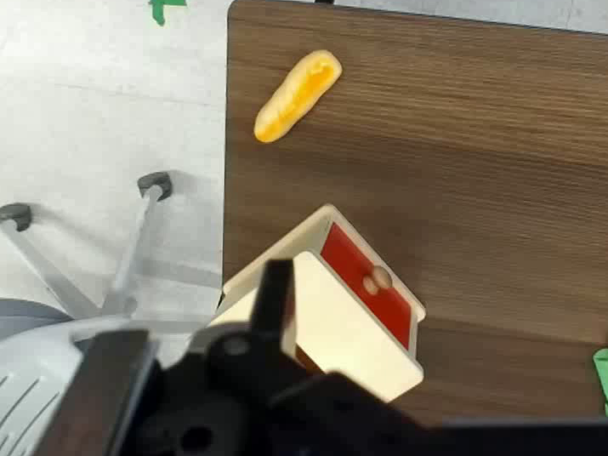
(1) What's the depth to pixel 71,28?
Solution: 51.6 inches
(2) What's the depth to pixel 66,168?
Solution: 57.1 inches
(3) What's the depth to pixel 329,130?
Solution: 22.2 inches
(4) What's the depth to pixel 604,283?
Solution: 21.8 inches
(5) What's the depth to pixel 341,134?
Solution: 22.2 inches
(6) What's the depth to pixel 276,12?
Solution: 21.1 inches
